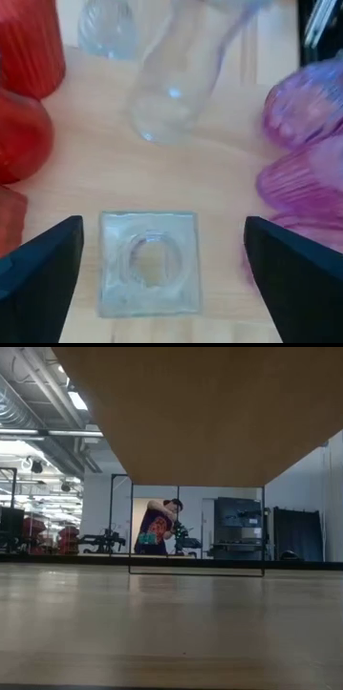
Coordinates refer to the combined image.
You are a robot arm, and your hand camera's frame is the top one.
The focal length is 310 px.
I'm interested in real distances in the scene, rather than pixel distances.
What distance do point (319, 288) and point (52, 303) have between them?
63mm

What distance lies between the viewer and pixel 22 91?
21.0 centimetres

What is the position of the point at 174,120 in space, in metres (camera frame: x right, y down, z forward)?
(0.002, -0.042, 0.255)

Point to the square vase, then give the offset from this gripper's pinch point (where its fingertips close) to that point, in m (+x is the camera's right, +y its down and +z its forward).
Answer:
(147,262), offset (-0.014, 0.044, 0.108)

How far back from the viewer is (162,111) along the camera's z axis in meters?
0.254

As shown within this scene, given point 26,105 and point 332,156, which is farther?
point 332,156

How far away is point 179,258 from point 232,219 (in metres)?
0.052

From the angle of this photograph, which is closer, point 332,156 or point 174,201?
point 332,156

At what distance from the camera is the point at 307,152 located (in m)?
0.214

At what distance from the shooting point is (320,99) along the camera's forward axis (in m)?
0.210

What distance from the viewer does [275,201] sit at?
240 mm

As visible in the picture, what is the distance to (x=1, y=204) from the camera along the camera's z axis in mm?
161

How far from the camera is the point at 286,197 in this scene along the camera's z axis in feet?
0.750

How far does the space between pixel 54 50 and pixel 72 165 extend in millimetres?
81

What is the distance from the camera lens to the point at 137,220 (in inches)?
8.85

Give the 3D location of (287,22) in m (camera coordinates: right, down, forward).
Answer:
(0.179, -0.233, 0.507)

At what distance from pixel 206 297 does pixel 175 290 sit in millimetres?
22

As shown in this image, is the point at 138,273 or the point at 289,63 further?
the point at 289,63
